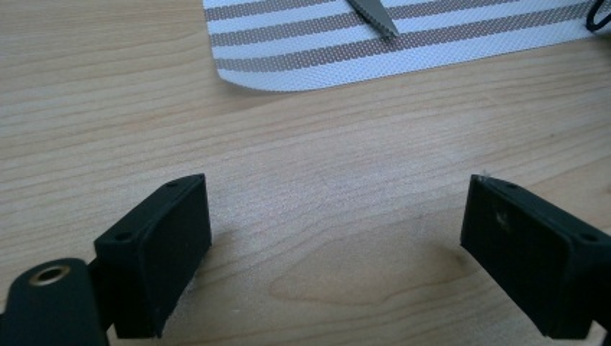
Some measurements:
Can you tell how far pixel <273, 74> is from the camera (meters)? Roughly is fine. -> 0.14 metres.
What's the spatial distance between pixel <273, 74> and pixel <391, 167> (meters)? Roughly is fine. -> 0.07 metres.
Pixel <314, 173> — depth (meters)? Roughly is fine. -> 0.12 metres.
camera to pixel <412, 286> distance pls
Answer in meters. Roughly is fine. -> 0.10 metres.
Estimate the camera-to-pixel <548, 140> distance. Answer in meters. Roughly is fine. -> 0.13 metres.
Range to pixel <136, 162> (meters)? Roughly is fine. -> 0.12 metres.
